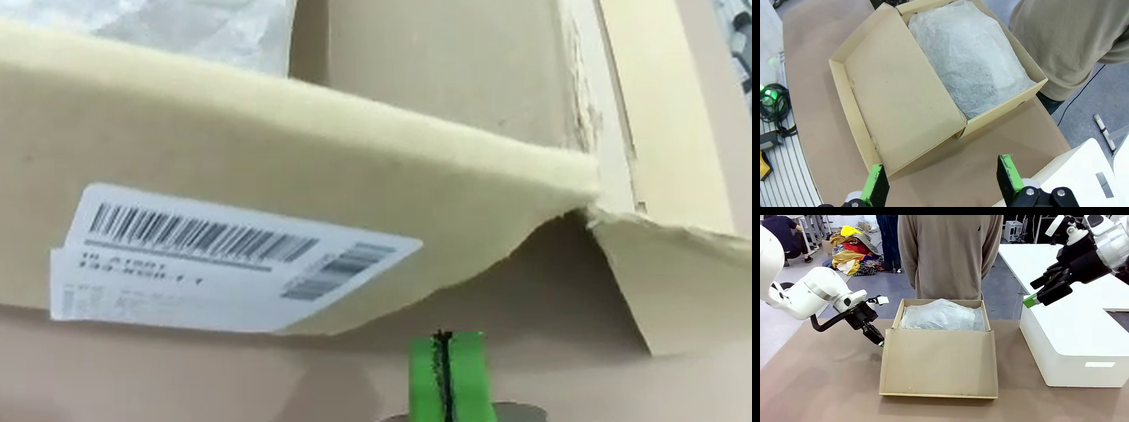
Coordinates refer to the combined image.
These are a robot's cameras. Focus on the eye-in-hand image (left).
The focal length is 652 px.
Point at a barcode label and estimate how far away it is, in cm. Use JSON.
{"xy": [229, 251], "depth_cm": 9.3}
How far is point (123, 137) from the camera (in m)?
0.07
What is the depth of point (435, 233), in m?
0.09
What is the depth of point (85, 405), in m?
0.15
